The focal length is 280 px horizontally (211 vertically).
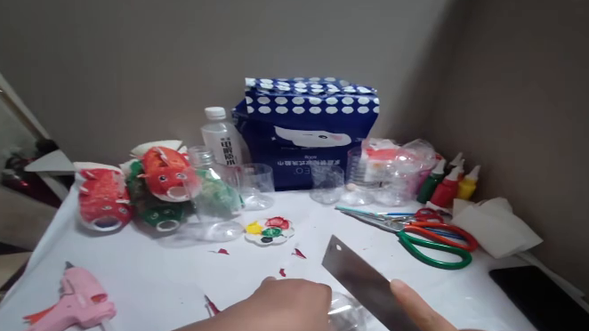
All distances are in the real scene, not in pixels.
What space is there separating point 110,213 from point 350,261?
379mm

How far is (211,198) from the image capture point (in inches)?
18.63

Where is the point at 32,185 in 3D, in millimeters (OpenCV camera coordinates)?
(-1739, 193, 2034)

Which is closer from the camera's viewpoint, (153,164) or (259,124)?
(153,164)

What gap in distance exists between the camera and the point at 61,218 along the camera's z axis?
1.732ft

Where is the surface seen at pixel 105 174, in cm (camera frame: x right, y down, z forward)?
(-34.1, 2.6, 54.5)

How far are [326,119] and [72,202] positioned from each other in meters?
0.51

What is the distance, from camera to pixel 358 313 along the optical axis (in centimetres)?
28.6

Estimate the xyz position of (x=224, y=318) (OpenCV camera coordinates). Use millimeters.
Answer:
(-56, 158, 200)

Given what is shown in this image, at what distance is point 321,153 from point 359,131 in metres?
0.10

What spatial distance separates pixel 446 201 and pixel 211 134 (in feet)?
1.51

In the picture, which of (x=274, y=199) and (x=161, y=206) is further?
(x=274, y=199)

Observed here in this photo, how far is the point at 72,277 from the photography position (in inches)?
13.34

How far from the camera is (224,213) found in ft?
1.53

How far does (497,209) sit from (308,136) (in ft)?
1.14

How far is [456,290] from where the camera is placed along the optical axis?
1.029ft

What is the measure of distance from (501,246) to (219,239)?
1.410ft

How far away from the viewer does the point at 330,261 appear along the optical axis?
28.1 cm

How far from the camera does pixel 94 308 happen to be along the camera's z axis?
0.975 feet

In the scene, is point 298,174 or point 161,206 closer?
point 161,206

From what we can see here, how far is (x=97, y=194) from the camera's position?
472 mm
